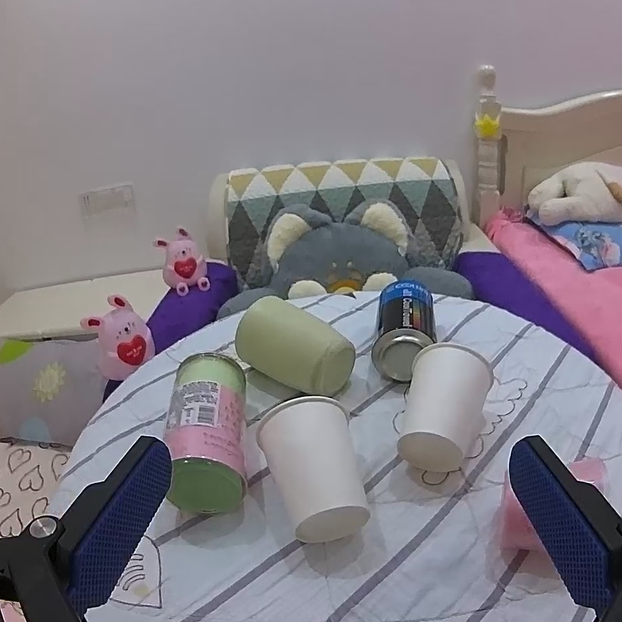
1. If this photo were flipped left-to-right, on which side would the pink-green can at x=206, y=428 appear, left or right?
Right.
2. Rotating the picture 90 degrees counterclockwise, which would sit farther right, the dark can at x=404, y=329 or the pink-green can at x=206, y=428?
The pink-green can.
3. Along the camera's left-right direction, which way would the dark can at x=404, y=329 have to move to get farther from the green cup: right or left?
Right.
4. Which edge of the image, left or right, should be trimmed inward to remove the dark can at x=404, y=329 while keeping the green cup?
Right.
